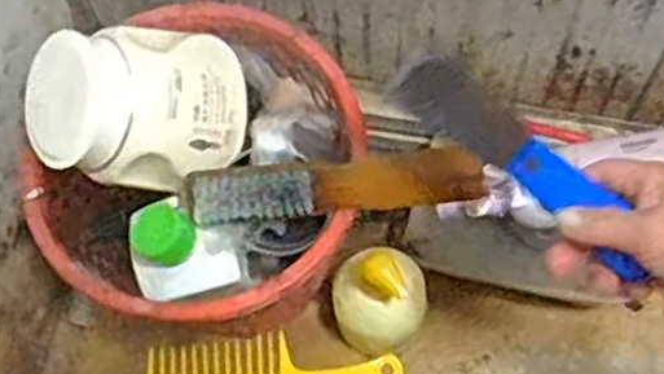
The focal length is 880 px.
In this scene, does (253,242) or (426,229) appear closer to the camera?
(253,242)

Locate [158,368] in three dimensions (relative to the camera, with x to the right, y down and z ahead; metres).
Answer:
(-0.166, 0.174, 0.857)

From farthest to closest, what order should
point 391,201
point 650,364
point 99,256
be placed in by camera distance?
point 650,364, point 99,256, point 391,201

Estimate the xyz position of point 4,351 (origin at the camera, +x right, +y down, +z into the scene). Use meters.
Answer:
(-0.279, 0.141, 0.774)

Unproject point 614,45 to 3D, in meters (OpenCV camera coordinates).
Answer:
(0.242, -0.121, 0.744)

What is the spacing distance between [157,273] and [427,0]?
31.4 centimetres

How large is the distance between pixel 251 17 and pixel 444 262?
0.973ft

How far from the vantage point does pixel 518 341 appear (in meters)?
0.838

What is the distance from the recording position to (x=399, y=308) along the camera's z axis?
0.755m

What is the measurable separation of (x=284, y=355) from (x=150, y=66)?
339 millimetres

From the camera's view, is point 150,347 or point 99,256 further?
point 150,347

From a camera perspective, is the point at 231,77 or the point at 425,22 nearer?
the point at 231,77

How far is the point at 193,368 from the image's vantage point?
0.855 meters

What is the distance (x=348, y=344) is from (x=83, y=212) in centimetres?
28.2

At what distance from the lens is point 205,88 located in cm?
65.6

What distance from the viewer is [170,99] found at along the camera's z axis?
2.069ft

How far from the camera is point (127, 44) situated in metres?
0.631

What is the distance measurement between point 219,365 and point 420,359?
0.639 ft

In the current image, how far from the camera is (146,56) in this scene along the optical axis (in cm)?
63.1

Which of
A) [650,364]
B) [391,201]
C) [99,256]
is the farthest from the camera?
[650,364]

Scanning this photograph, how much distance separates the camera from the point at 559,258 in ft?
1.566

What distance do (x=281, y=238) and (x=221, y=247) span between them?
0.150ft

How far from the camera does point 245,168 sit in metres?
0.637
